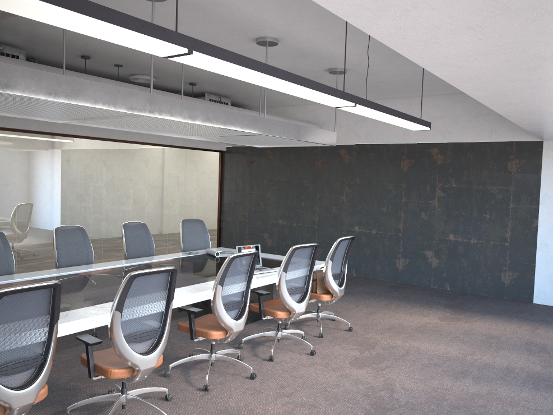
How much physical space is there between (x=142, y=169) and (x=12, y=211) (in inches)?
102

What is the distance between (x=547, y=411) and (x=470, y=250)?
15.1ft

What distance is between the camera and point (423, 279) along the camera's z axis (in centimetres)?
882

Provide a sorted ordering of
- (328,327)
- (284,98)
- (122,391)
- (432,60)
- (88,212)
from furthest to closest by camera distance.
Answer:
(284,98)
(88,212)
(328,327)
(122,391)
(432,60)

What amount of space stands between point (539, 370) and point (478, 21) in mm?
3934

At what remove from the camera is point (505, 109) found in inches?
188

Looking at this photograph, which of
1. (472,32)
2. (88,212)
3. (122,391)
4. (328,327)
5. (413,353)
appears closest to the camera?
(472,32)

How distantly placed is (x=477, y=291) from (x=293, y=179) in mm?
4155

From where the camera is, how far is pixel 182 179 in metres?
10.6

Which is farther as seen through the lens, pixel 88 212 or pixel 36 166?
pixel 88 212

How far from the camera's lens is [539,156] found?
25.3 feet

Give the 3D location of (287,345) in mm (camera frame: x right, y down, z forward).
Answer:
(122, 1498, 5380)

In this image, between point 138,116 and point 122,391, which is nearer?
point 122,391

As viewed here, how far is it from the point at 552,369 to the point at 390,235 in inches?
174

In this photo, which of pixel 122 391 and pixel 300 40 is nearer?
pixel 122 391

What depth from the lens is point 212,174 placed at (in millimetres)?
11305

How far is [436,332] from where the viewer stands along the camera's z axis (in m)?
6.06

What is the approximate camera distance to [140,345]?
3.49 meters

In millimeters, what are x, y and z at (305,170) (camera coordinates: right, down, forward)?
(588, -754, 10213)

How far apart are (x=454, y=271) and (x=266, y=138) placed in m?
4.29

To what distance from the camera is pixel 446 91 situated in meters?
8.22

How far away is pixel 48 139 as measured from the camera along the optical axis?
319 inches

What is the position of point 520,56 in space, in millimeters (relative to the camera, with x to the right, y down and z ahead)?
(1423, -876, 2892)
